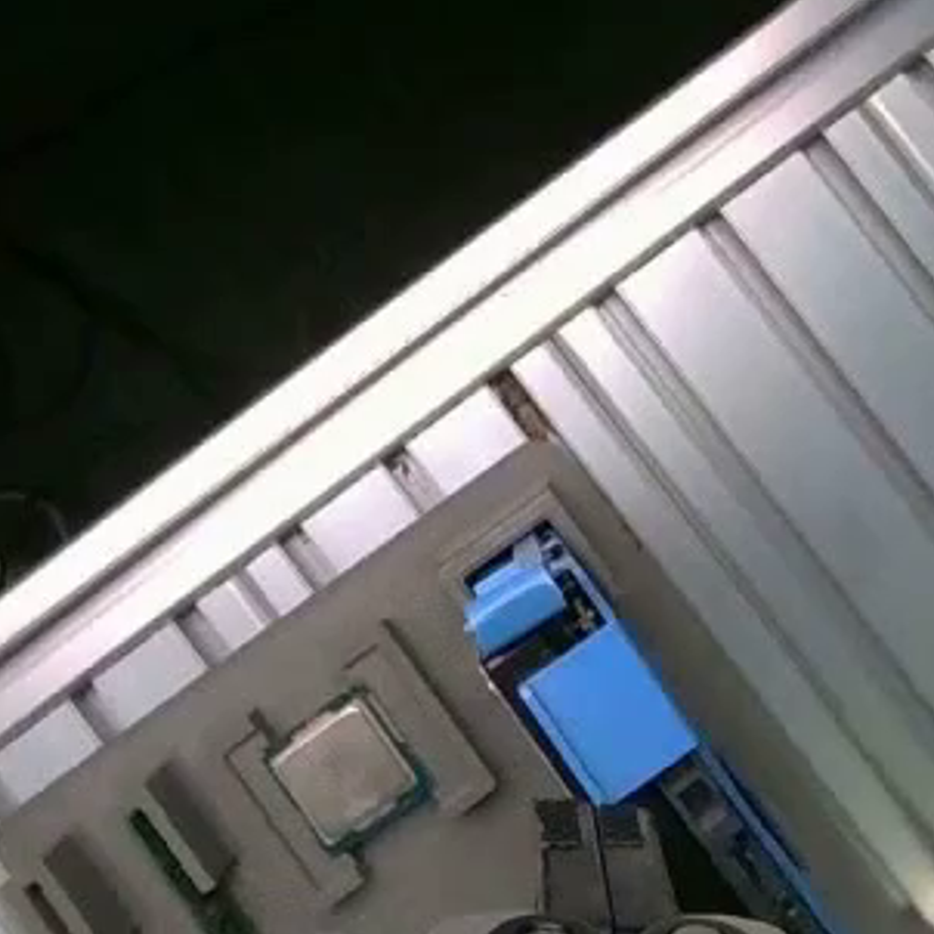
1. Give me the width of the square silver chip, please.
1.3 inches.
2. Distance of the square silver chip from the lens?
13.8 inches.
